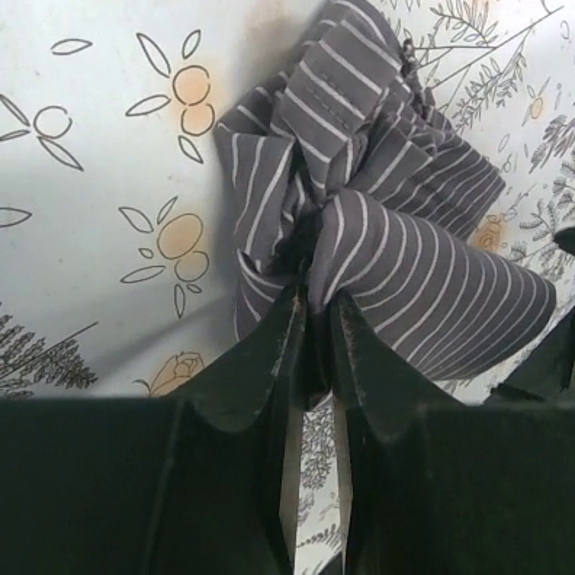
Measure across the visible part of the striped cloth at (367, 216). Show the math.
Physical size ≈ 8.6 cm
Endpoints: (236, 314), (466, 144)
Apparent size = √((466 - 236)² + (314 - 144)²) = 286 px
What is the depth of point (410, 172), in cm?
16.1
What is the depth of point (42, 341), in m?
0.125
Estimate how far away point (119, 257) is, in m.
0.131
